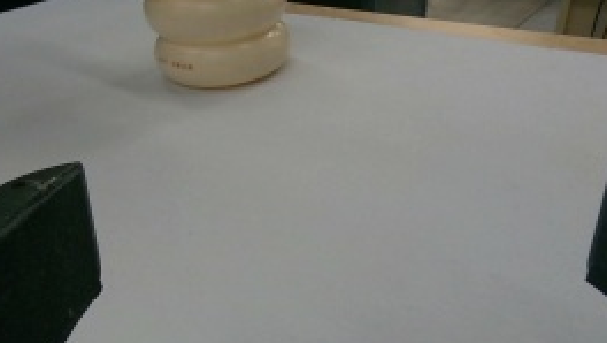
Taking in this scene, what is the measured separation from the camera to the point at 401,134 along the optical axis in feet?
0.951

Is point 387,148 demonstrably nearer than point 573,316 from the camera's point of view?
No

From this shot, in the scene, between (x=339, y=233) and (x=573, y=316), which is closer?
(x=573, y=316)

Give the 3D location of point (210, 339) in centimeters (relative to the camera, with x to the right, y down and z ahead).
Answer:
(-3.3, 5.9, 17.5)

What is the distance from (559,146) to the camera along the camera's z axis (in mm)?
265

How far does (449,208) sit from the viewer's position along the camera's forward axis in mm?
227

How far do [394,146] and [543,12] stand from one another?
298.8 centimetres

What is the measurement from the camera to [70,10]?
0.617 metres

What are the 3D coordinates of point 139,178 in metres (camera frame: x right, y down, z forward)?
(-0.089, 0.004, 0.271)

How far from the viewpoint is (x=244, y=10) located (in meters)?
0.337

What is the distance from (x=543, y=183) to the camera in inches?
9.34

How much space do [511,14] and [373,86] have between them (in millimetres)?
2857

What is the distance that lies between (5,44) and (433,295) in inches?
19.88

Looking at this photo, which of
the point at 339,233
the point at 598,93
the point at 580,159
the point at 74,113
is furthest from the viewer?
the point at 74,113

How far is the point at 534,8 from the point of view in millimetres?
2920

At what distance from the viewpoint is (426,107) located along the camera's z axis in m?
0.318

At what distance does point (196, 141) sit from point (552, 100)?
0.222 metres
